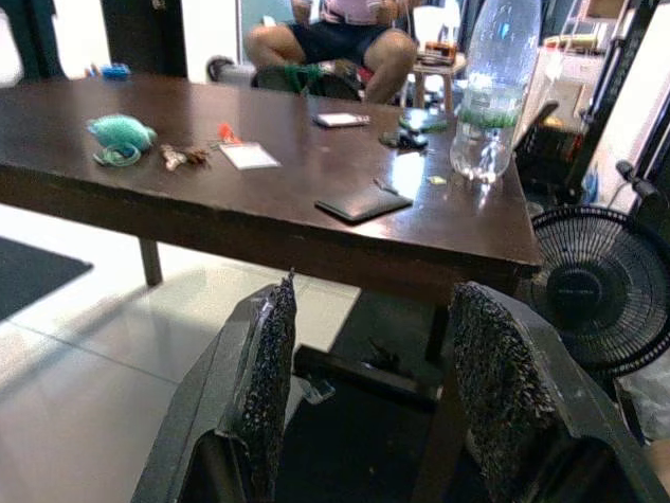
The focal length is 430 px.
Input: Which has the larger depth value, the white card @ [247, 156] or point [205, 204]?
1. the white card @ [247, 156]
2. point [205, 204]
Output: 1. the white card @ [247, 156]
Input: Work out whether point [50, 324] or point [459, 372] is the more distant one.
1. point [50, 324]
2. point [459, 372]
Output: 1. point [50, 324]
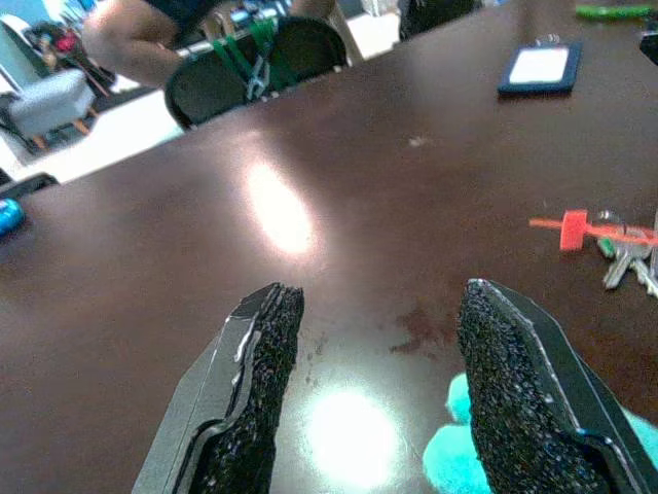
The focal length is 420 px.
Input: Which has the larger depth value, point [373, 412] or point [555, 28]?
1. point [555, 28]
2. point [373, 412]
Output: 1. point [555, 28]
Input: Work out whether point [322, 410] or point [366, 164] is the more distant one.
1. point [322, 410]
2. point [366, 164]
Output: 2. point [366, 164]
